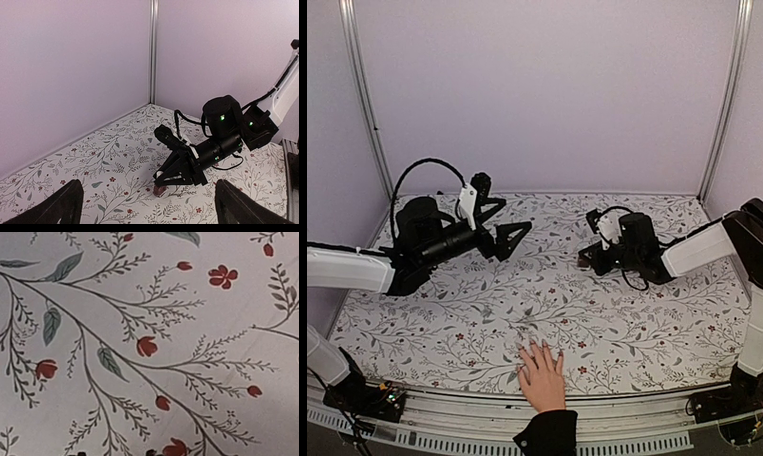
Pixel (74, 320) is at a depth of 0.192 metres.
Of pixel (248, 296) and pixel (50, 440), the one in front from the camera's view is pixel (50, 440).
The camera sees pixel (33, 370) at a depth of 0.180 metres.
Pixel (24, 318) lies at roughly 0.195 metres from the camera.
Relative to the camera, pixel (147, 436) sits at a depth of 0.162 metres.
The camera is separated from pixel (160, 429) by 0.163 metres.
